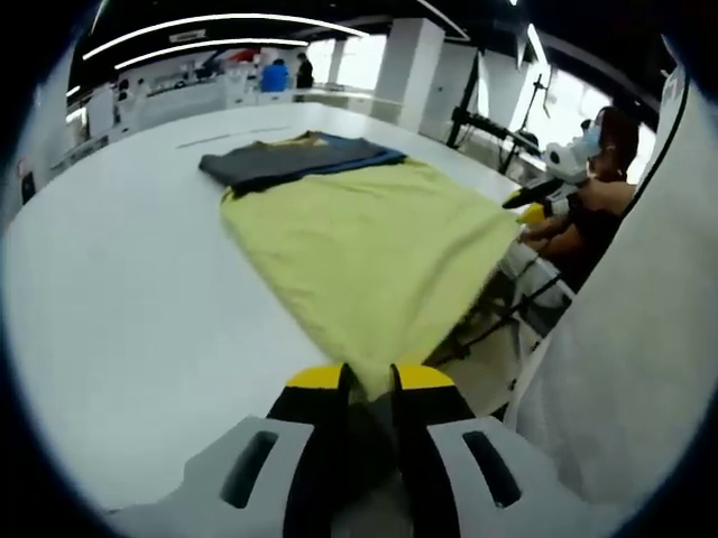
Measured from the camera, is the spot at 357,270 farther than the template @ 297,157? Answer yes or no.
No
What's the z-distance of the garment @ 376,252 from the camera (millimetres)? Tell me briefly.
Approximately 211 millimetres.
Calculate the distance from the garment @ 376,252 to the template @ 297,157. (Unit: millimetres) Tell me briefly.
My estimate is 229 millimetres.
